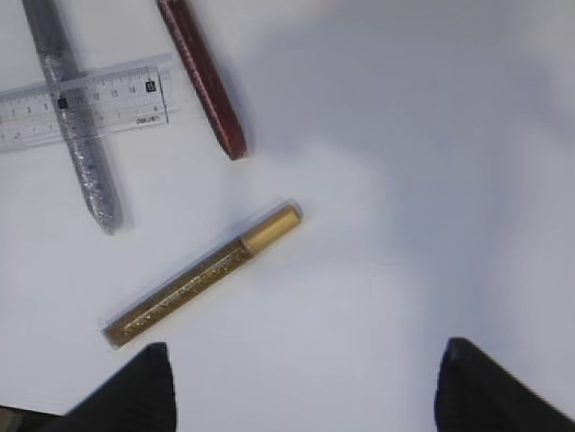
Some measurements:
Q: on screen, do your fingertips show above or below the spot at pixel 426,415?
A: Above.
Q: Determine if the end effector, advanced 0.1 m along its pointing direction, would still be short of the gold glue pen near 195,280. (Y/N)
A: Y.
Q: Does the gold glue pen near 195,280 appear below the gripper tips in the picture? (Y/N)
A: N.
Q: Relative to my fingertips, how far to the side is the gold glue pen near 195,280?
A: Left 2 in.
